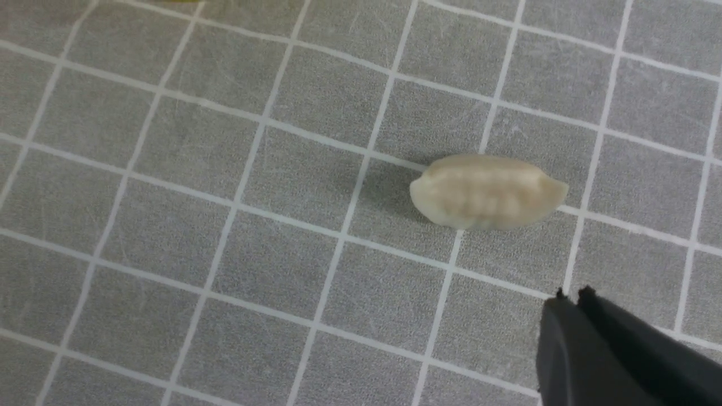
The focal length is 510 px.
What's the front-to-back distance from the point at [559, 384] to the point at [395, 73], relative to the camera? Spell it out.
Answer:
fifteen centimetres
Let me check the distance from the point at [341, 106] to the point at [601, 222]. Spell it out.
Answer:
twelve centimetres
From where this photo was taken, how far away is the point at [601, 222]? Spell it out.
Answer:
twenty-two centimetres
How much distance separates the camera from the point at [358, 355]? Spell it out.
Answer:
twenty-one centimetres
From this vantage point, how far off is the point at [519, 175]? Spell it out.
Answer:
twenty centimetres
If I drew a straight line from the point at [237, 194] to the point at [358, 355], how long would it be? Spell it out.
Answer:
nine centimetres
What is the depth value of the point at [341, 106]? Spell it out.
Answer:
twenty-three centimetres
